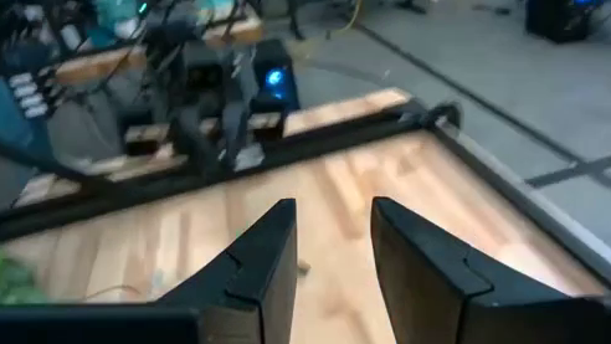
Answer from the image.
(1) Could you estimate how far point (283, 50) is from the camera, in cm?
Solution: 246.7 centimetres or so.
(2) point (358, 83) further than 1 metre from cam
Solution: Yes.
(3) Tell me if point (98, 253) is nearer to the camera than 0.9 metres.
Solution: Yes.
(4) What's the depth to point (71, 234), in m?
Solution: Roughly 0.604 metres.
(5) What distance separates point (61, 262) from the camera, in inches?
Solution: It's 21.8 inches away.
